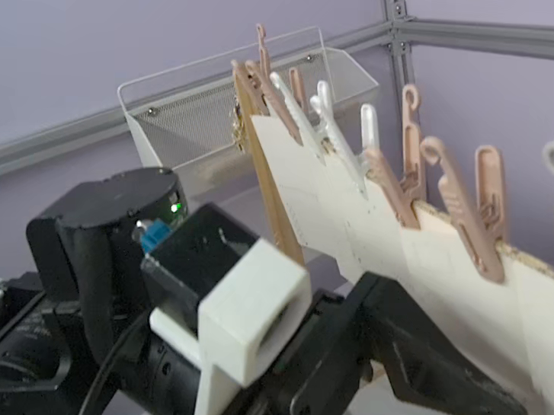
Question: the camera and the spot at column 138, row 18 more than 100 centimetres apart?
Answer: No

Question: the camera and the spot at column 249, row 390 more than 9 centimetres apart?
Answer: Yes

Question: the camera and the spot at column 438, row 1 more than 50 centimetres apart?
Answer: Yes

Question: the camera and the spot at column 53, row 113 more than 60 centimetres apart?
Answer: Yes

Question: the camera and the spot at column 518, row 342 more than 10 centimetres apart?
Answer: Yes

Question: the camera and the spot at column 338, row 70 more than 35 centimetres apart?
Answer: Yes

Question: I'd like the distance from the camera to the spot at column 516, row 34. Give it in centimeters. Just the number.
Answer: 64.6

